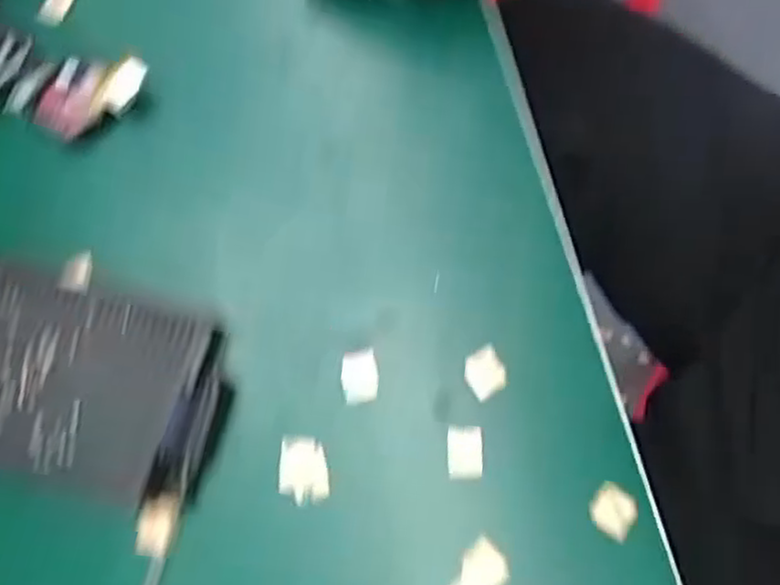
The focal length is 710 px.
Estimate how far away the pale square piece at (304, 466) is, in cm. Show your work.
Edges: (303, 437), (303, 504)
True span ≈ 3.0 cm
Span in pixels = 504 − 437 = 67 px
Depth = focal length × true span / span in pixels = 710 × 3.0 / 67 = 31.8 cm
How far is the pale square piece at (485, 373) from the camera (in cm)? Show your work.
Edges: (470, 354), (497, 392)
True span ≈ 2.2 cm
Span in pixels = √((497 − 470)² + (392 − 354)²) = 47 px
Depth = focal length × true span / span in pixels = 710 × 2.2 / 47 = 33.2 cm
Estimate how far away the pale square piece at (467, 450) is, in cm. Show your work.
Edges: (464, 427), (464, 480)
True span ≈ 2.4 cm
Span in pixels = 480 − 427 = 53 px
Depth = focal length × true span / span in pixels = 710 × 2.4 / 53 = 32.2 cm
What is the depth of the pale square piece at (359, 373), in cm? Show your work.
Edges: (359, 350), (359, 404)
True span ≈ 2.5 cm
Span in pixels = 404 − 350 = 54 px
Depth = focal length × true span / span in pixels = 710 × 2.5 / 54 = 32.9 cm
